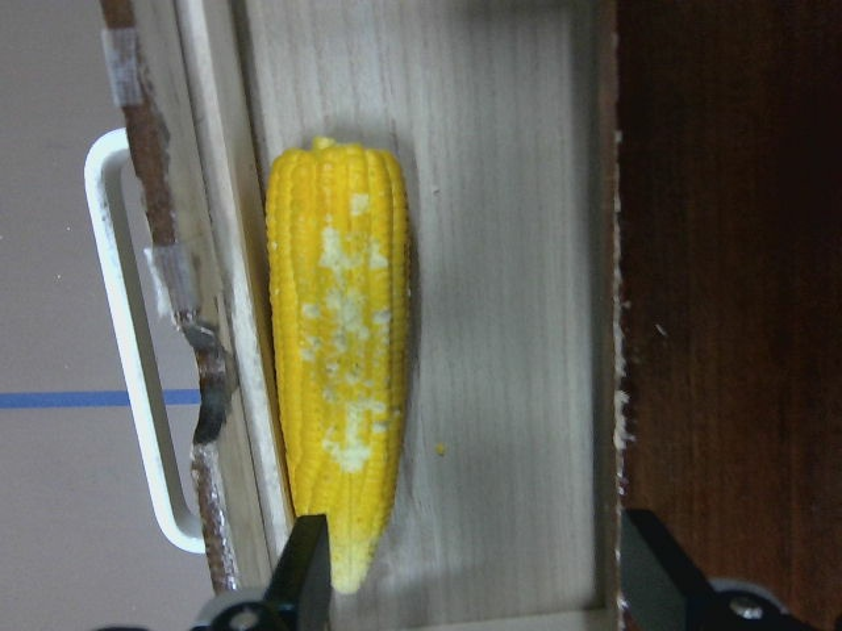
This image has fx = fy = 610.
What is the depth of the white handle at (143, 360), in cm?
23.4
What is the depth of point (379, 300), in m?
0.214
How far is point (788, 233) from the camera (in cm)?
17.1
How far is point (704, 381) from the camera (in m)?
0.178
